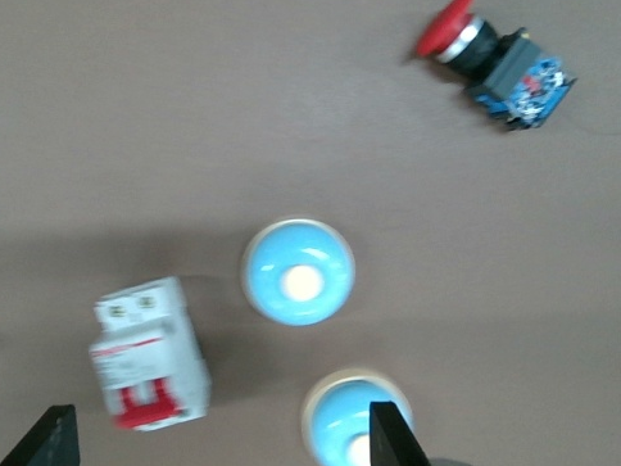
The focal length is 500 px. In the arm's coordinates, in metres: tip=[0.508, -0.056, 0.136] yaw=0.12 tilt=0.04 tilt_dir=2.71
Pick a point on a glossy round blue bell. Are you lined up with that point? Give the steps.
Glossy round blue bell: pixel (297, 267)
Spot straight below the gripper: (243, 305)
Error right in the image ≈ 0.031 m
Error up in the image ≈ 0.031 m
Image right, in the arm's axes = (cos(yaw), sin(yaw)) = (cos(0.12), sin(0.12)) = (0.993, 0.120)
Image up, in the arm's axes = (-sin(yaw), cos(yaw)) = (-0.120, 0.993)
Move = error right × image right + error up × image up = 0.031 × (0.993, 0.120) + 0.031 × (-0.120, 0.993) = (0.027, 0.035) m
Goal = tip + move = (0.508, -0.056) + (0.027, 0.035) = (0.535, -0.021) m
Length of the move = √(0.027² + 0.035²) = 0.044 m
Lined up (within 0.02 m)? 0.044 ≥ 0.02, so no
